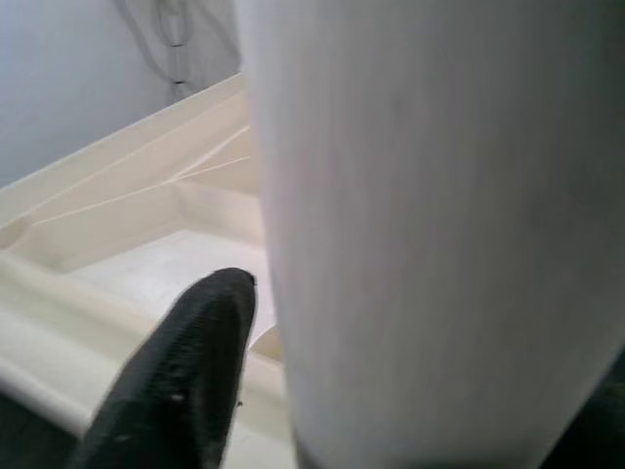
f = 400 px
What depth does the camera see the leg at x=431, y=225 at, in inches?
Approximately 2.0 in.
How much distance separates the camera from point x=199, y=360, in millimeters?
66 mm from the camera.
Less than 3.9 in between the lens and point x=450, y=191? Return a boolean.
True
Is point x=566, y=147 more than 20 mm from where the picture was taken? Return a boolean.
True
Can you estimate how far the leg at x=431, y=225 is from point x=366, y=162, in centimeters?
approx 1.2 cm
